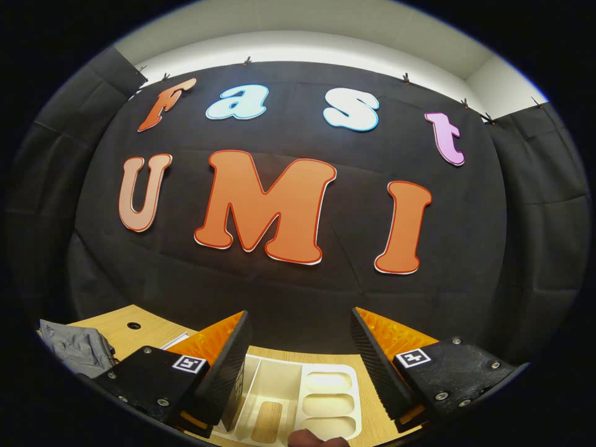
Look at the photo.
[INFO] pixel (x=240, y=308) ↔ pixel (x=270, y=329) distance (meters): 0.118
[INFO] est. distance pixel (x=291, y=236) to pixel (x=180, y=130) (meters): 0.576
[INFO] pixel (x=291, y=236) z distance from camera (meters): 0.507
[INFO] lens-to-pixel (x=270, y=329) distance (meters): 0.523
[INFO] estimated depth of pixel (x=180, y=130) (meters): 0.548
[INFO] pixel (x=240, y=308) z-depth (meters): 0.523
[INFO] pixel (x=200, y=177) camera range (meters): 0.527
